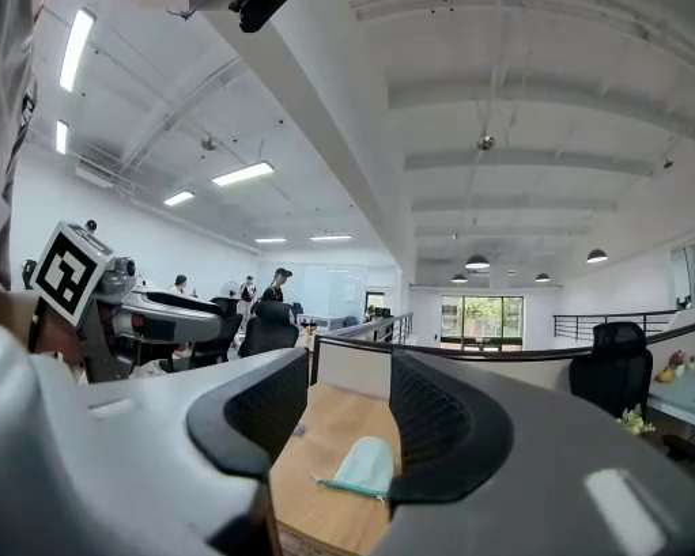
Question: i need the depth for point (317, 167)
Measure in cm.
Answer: Approximately 361.0 cm.

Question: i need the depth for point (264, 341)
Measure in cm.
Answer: Approximately 160.5 cm.

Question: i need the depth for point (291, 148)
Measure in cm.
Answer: Approximately 307.4 cm.

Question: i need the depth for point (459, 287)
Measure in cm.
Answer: Approximately 645.3 cm.

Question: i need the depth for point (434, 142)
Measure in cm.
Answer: Approximately 272.5 cm.

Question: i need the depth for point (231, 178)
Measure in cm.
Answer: Approximately 263.7 cm.

